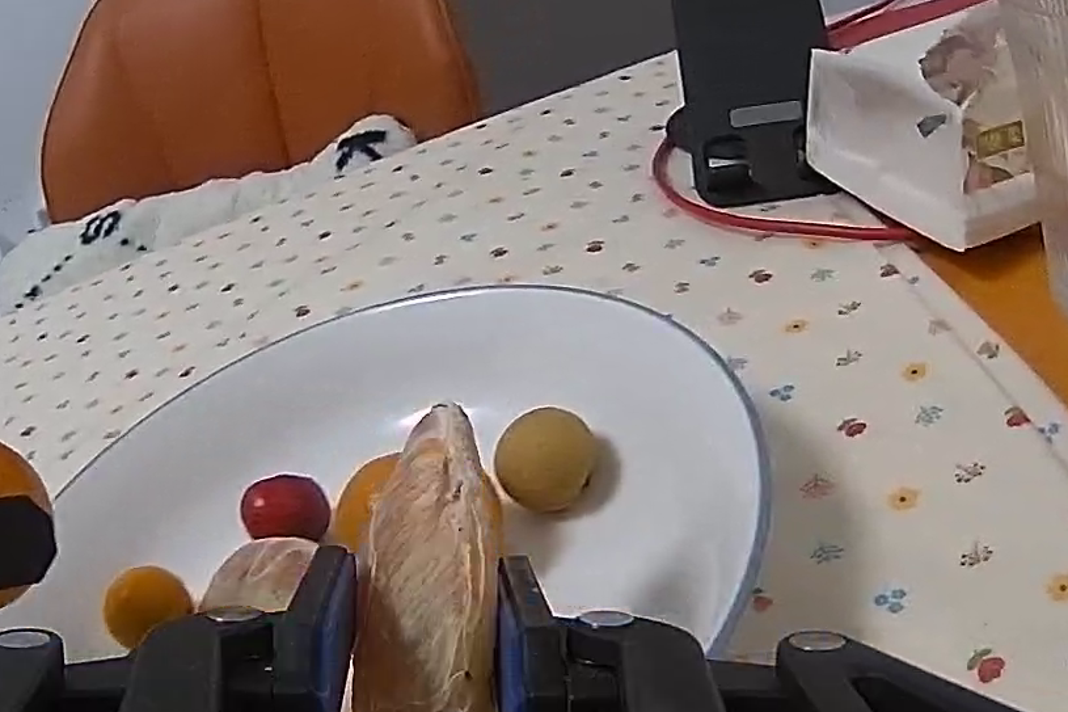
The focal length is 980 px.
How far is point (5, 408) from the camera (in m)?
0.463
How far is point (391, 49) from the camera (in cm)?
75.4
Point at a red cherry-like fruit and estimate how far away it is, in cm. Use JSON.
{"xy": [281, 505], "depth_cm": 26.3}
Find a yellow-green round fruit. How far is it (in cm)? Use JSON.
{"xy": [549, 453], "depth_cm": 24.2}
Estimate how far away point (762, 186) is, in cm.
36.6
